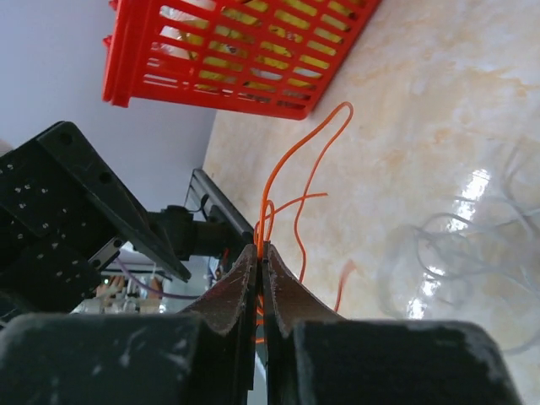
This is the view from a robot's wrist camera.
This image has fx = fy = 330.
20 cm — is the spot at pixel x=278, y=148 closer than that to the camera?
no

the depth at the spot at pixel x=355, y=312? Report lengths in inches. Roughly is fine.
13 in

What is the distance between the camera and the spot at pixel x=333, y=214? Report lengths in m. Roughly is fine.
0.37 m

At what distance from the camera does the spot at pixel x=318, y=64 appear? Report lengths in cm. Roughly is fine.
37 cm

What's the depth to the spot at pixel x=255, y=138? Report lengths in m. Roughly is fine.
0.57 m

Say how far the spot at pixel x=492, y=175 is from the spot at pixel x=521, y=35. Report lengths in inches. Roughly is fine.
4 in

